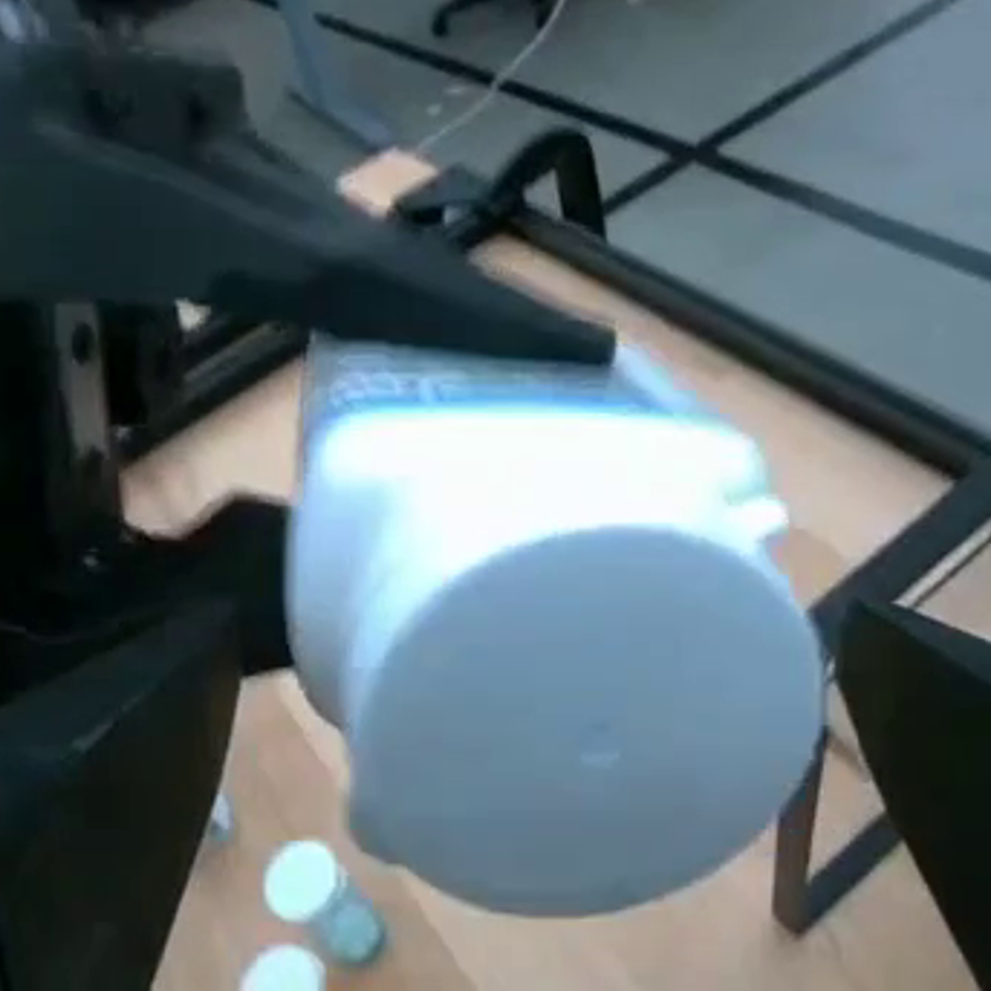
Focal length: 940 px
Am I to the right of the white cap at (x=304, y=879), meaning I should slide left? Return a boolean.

True

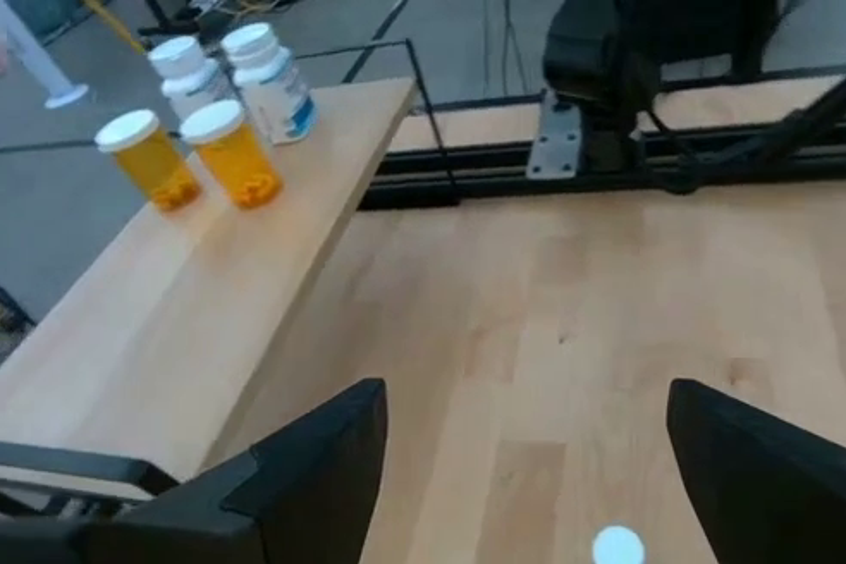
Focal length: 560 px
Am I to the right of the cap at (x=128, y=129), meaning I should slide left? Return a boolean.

True

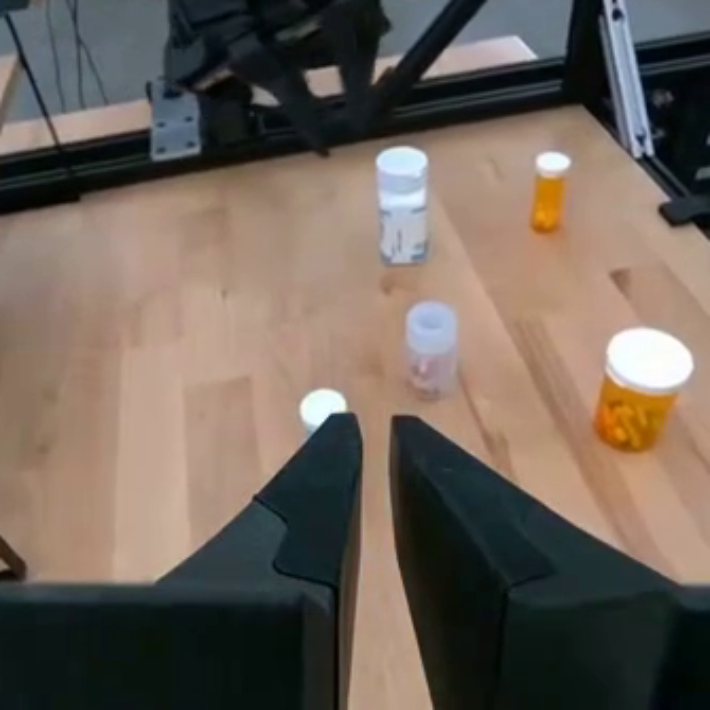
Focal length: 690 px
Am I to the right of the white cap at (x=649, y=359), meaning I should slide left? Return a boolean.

False

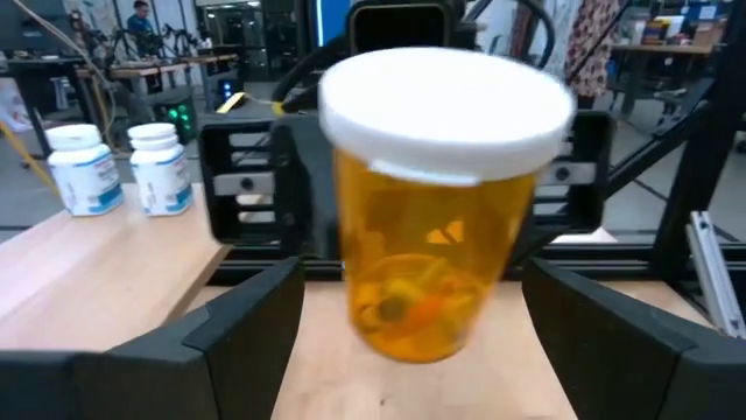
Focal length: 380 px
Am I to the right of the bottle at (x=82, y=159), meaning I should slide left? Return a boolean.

True

